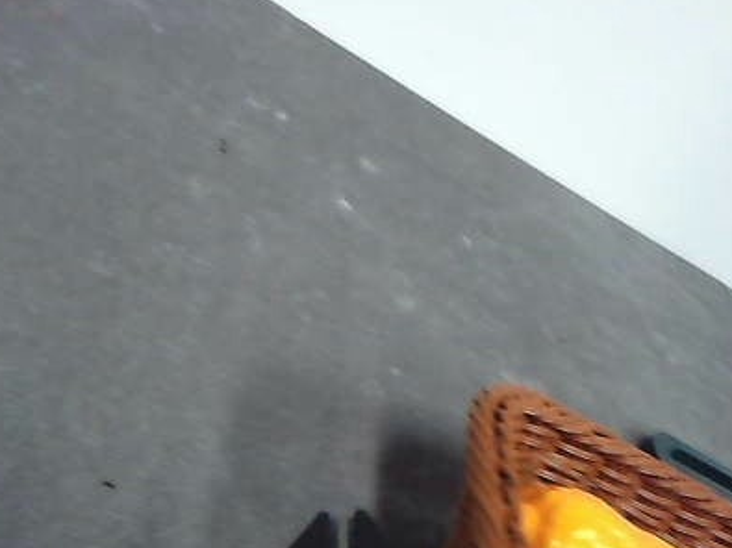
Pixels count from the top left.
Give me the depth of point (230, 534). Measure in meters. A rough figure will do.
0.27 meters

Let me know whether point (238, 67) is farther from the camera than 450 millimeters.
yes

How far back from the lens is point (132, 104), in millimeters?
448 millimeters

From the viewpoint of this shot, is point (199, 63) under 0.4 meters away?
no

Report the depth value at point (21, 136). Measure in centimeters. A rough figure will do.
37 centimeters

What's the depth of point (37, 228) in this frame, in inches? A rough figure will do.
13 inches

